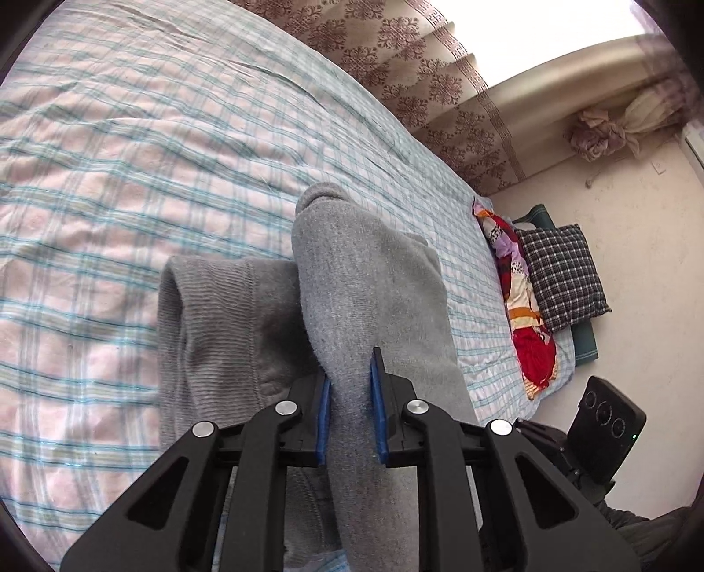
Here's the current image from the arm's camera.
> What depth would a depth sensor at the camera report for the colourful cloth at (x=523, y=308)? Tell me briefly.
0.717m.
> which of the checked pillow at (x=559, y=276) and the spot at (x=152, y=198) does the camera see from farther away
Tell me briefly.
The checked pillow at (x=559, y=276), it's more distant.
> What's the range from the camera to the spot at (x=336, y=409)? Tell me briefly.
Roughly 0.098m from the viewpoint.
> Could you estimate how far the spot at (x=548, y=306) is from the camera? Tell me briefly.
0.842m.
> am i right that the spot at (x=390, y=82) is further from camera than the spot at (x=542, y=333)
No
> Report the point-to-point distance between the spot at (x=511, y=348) and the colourful cloth at (x=523, y=308). Tell me briefly.
My estimate is 0.156m.
> Roughly how far is the checked pillow at (x=559, y=276) from the spot at (x=336, y=409) in the actual scene? Tell me briefly.
I'd say 1.114m.
